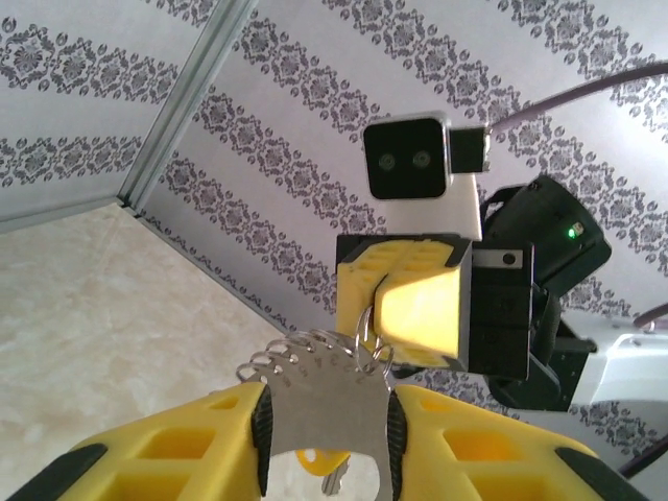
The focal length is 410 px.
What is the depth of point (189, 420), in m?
0.07
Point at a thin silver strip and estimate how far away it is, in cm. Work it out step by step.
Position in the image: (189, 84)
Edges: (172, 92), (196, 105)
Size in the image = √((196 - 172)² + (105 - 92)²) = 27 px
Real size ≈ 4.3 cm
Distance = focal length · real size / size in the image = 410 · 4.3 / 27 = 65.3 cm
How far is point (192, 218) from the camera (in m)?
0.76
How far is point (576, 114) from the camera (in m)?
0.59
